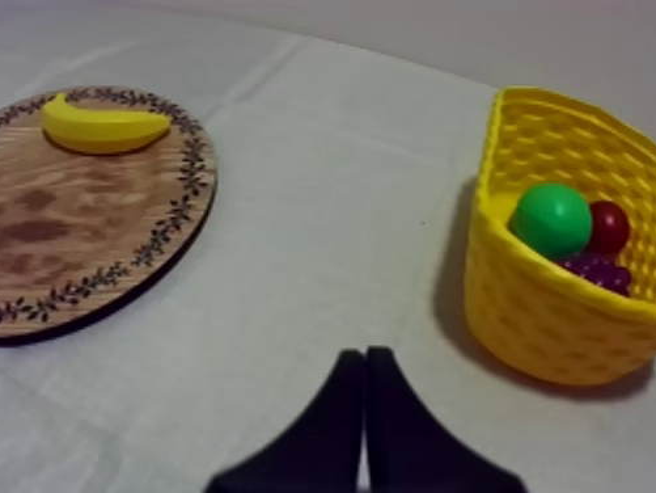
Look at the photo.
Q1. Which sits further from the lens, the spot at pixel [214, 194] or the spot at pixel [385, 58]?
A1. the spot at pixel [385, 58]

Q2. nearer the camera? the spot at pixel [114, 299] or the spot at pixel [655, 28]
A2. the spot at pixel [114, 299]

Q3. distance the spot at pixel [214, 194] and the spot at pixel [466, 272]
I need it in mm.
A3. 201mm

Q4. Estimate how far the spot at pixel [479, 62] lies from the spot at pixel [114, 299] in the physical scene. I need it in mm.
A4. 495mm

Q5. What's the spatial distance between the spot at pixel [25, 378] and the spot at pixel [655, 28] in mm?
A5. 686mm

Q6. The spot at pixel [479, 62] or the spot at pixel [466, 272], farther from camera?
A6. the spot at pixel [479, 62]

